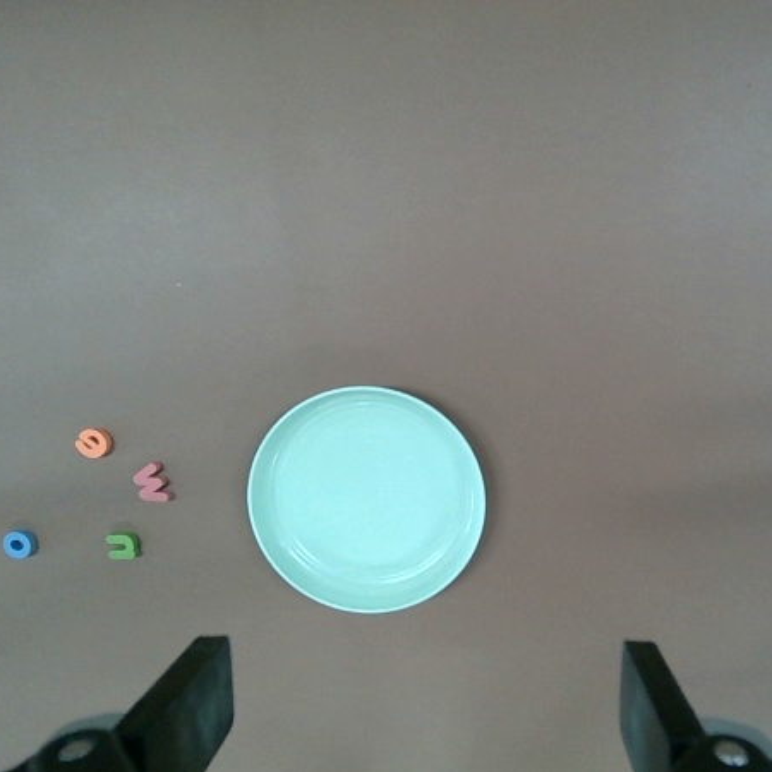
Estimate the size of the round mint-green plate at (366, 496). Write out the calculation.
Actual size ~ 19.8 cm
Edges: (247, 499), (484, 499)
Size in pixels = 484 - 247 = 237 px
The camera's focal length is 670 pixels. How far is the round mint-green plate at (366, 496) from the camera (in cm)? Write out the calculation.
Depth = focal length * actual size / size in pixels = 670 * 19.8 / 237 = 56.0 cm
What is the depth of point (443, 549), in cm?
57.8
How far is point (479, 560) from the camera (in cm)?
58.9
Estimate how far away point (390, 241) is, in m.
0.535
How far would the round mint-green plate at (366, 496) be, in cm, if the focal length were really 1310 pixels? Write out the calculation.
Depth = focal length * actual size / size in pixels = 1310 * 19.8 / 237 = 109.4 cm
